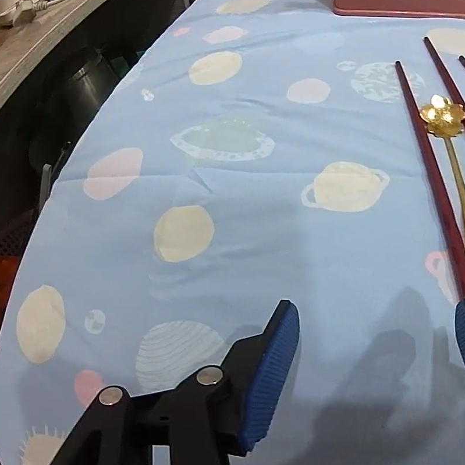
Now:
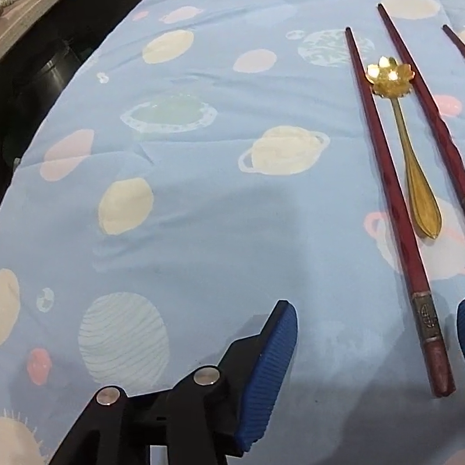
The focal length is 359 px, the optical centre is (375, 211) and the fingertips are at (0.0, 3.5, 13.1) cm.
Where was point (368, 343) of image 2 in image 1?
[428, 372]
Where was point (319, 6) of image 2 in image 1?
[366, 35]
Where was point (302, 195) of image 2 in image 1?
[366, 233]
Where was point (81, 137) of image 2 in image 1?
[128, 155]
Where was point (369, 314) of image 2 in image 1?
[430, 346]
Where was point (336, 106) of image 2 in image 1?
[392, 143]
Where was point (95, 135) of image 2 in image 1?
[143, 156]
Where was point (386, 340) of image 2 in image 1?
[445, 371]
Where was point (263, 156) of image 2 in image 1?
[325, 192]
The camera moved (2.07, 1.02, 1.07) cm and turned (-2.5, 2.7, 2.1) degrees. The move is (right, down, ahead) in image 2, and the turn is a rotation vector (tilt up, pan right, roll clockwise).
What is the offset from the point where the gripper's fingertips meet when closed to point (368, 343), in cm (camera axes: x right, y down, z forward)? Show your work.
In image 1: (428, 372)
Lens distortion: too large to triangulate
Estimated depth: about 12.5 cm
Right of the camera: about -0.3 cm
Down from the camera: about 4.8 cm
Offset = (right, down, depth) - fingertips = (-0.3, 4.8, 12.5) - (0.0, 3.5, 13.1) = (-0.3, 1.3, -0.6) cm
If I closed now, would that point be between the fingertips? maybe
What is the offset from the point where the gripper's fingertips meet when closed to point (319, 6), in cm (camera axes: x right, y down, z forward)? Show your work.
In image 1: (366, 35)
Lens distortion: too large to triangulate
Estimated depth: about 26.2 cm
Right of the camera: about -4.7 cm
Down from the camera: about -17.1 cm
Offset = (right, down, depth) - fingertips = (-4.7, -17.1, 26.2) - (0.0, 3.5, 13.1) = (-4.7, -20.6, 13.1) cm
If I closed now, would that point be between the fingertips? no
